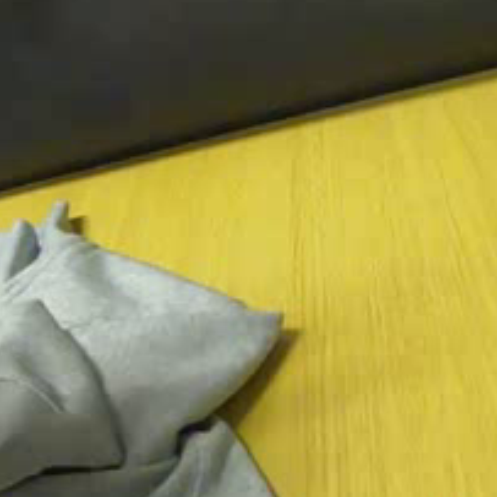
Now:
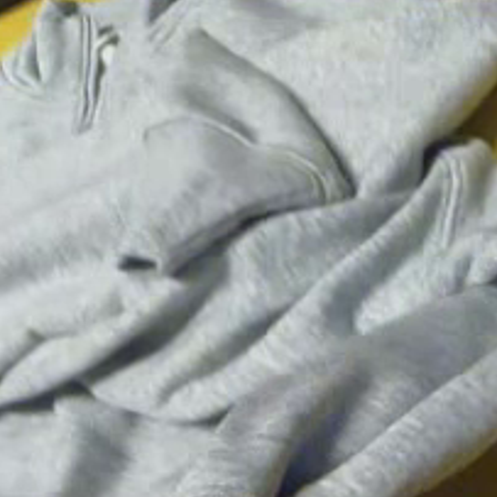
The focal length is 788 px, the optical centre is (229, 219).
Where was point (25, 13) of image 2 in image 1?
out of view
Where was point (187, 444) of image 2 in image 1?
out of view
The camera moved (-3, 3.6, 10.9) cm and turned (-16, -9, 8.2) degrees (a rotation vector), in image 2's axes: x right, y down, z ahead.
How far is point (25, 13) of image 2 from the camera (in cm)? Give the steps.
Same point in image 1: out of view, so can't triangulate
Estimated depth: about 64.6 cm
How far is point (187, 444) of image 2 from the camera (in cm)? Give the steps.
Same point in image 1: out of view, so can't triangulate
Estimated depth: about 24.7 cm
